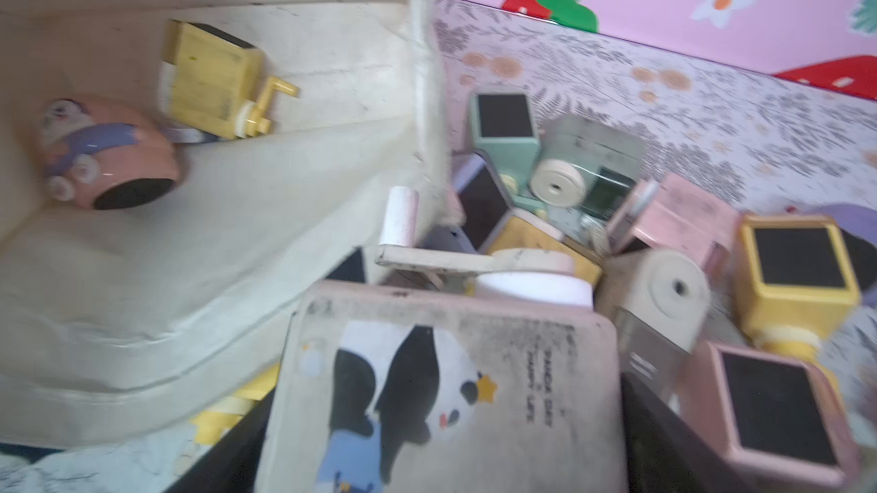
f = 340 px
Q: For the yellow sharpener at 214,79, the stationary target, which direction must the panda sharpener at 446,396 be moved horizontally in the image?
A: left
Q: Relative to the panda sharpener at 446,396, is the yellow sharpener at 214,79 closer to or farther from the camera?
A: farther
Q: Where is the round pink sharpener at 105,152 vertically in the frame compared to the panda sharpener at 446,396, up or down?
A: up
